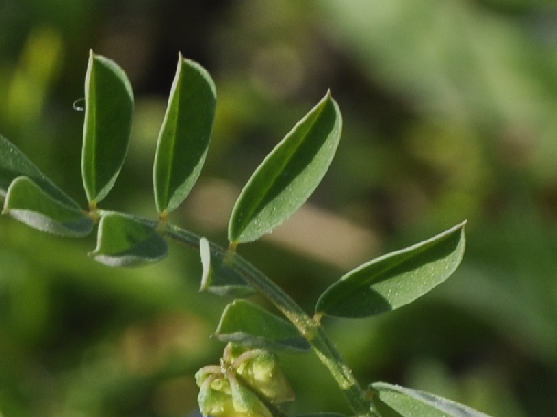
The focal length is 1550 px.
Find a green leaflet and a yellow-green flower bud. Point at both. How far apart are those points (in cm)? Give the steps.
Green leaflet: pixel (184, 135), depth: about 12.7 cm
Yellow-green flower bud: pixel (261, 372), depth: about 12.0 cm
Difference across the image: about 2.0 cm
Depth difference = 12.7 - 12.0 = 0.7 cm
Total distance = sqrt(difference across the image^2 + depth difference^2) = sqrt(2.0^2 + 0.7^2) = 2.1 cm
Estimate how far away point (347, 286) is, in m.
0.128
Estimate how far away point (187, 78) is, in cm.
12.3
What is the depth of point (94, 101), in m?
0.124
